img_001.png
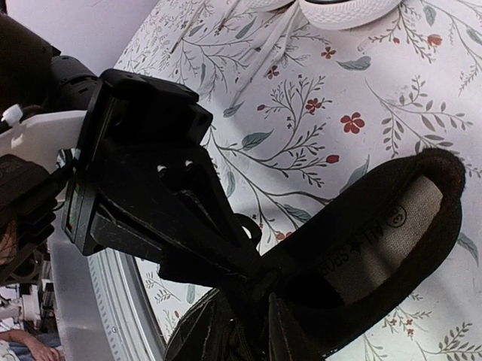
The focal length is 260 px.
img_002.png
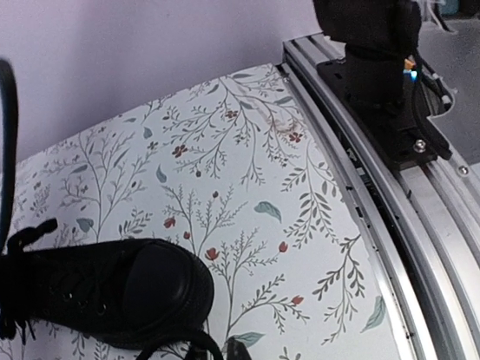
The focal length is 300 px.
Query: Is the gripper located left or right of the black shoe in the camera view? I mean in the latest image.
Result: right
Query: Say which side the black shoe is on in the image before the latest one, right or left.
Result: right
